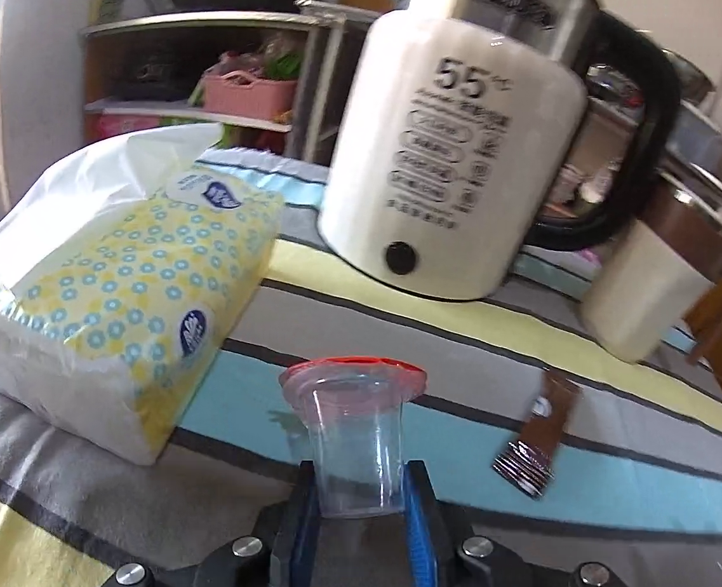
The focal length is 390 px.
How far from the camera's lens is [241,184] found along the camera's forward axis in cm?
18.8

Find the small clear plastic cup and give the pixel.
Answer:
(354, 435)

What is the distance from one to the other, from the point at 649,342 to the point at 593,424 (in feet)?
0.35

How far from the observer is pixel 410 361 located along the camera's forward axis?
0.622ft

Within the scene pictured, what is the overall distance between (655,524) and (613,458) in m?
0.05

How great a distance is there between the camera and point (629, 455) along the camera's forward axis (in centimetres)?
17.3

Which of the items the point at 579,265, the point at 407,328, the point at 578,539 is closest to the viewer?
the point at 578,539

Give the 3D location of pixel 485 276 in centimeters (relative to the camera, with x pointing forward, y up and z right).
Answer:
(24.4, 1.3, 8.0)

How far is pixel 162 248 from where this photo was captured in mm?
124

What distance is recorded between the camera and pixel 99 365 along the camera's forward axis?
3.47 inches

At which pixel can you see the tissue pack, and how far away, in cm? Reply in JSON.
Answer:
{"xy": [128, 308], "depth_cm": 10.1}

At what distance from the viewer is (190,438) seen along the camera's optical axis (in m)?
0.13

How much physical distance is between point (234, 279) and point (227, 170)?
22.2 centimetres

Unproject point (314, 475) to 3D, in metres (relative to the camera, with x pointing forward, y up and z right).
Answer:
(0.102, -0.051, -0.014)

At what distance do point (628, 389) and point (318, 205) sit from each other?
26.9 centimetres

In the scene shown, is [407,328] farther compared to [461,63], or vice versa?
[407,328]

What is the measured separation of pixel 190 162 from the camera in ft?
0.55

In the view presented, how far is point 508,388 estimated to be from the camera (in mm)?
192

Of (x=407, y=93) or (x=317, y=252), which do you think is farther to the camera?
(x=317, y=252)
